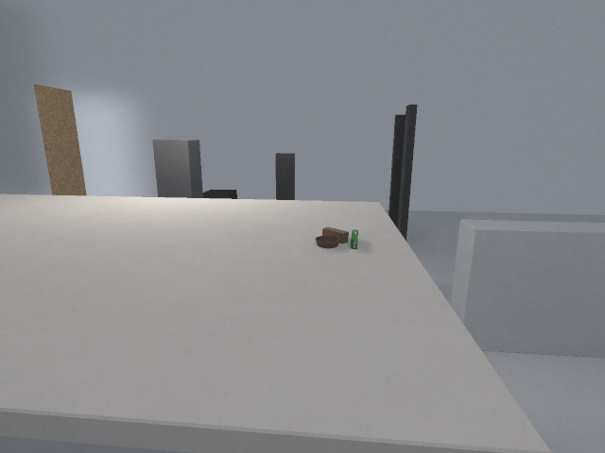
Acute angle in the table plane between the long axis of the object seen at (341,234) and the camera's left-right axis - 46°
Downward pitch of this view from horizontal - 14°
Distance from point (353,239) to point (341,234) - 4.3 centimetres
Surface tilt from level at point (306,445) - 90°
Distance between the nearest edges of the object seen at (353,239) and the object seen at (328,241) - 2.3 centimetres
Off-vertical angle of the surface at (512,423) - 90°
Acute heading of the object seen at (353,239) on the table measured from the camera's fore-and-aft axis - 10°
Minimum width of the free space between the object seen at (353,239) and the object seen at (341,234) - 0.7 centimetres
